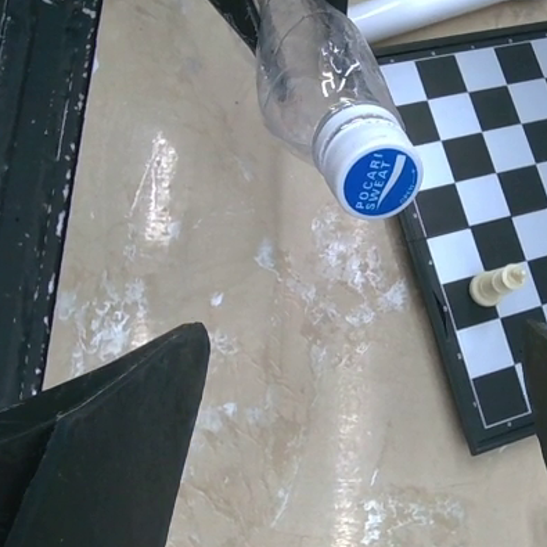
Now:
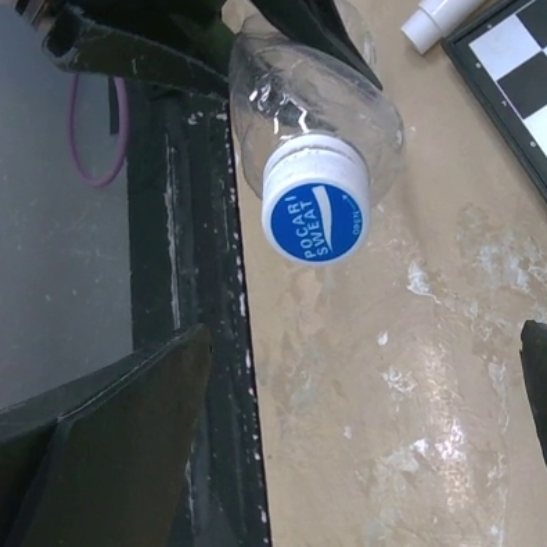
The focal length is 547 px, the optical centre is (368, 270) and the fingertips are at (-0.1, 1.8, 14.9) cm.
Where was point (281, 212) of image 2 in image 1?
[364, 164]
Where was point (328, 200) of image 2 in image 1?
[402, 169]
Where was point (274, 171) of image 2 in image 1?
[350, 128]
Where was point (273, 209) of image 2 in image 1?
[357, 159]
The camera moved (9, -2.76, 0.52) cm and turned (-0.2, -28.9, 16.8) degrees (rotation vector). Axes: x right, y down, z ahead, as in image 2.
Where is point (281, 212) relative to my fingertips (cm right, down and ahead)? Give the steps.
Match in image 1: (364, 164)
Lens distortion: small
Corrected for the turn = (364, 164) rotated by (0.2, 28.9, -16.8) degrees = (623, 111)
Parallax in x = 623 - 281 = 342 px
Pixels from centre = 623 - 368 = 255 px
Depth = (focal length × move right - pixels from centre × move ahead) / parallax = (547 × 9 - 255 × 0.52) / 342 = (4923 - 132.6) / 342 = 4790.4 / 342 = 14.0 cm
Right of the camera = (x - centre x) × depth / focal length = (281 - 368) × 14.0 / 547 = -2.2 cm
Down from the camera = (y - centre y) × depth / focal length = (212 - 270) × 14.0 / 547 = -1.5 cm
Offset = (right, down, depth) - fingertips = (-2.2, -1.5, 14.0) - (-0.1, 1.8, 14.9) = (-2.1, -3.3, -0.9) cm
Between the fingers? no
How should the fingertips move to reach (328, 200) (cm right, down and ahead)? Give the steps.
Match in image 1: (402, 169)
Lens distortion: small
Corrected for the turn = (402, 169) rotated by (0.2, 28.9, -16.8) degrees = (671, 99)
Parallax in x = 671 - 328 = 343 px
Pixels from centre = 671 - 368 = 303 px
Depth = (focal length × move right - pixels from centre × move ahead) / parallax = (547 × 9 - 303 × 0.52) / 343 = (4923 - 157.56) / 343 = 4765.44 / 343 = 13.9 cm
Right of the camera = (x - centre x) × depth / focal length = (328 - 368) × 13.9 / 547 = -1.0 cm
Down from the camera = (y - centre y) × depth / focal length = (200 - 270) × 13.9 / 547 = -1.8 cm
Offset = (right, down, depth) - fingertips = (-1.0, -1.8, 13.9) - (-0.1, 1.8, 14.9) = (-0.9, -3.6, -1.0) cm
Between the fingers? no
